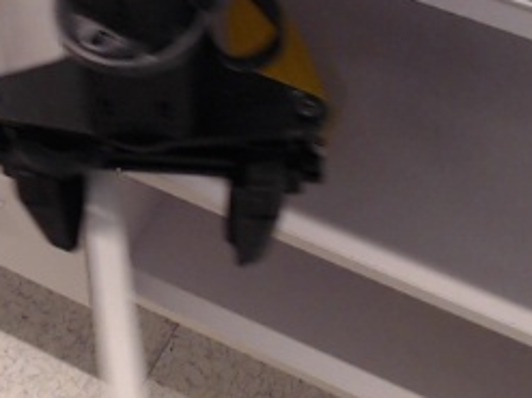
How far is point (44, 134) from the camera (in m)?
0.38
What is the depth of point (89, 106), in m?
0.36
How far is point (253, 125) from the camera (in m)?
0.37
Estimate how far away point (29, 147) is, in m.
0.39
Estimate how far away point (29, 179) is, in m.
0.39
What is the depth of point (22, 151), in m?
0.38
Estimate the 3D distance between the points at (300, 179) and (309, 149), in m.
0.01
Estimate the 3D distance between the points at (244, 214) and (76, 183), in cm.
6.0
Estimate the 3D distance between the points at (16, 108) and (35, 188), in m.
0.03
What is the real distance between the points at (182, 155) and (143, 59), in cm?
6.5
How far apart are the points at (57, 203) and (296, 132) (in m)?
0.08
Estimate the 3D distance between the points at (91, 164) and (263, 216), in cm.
5.4
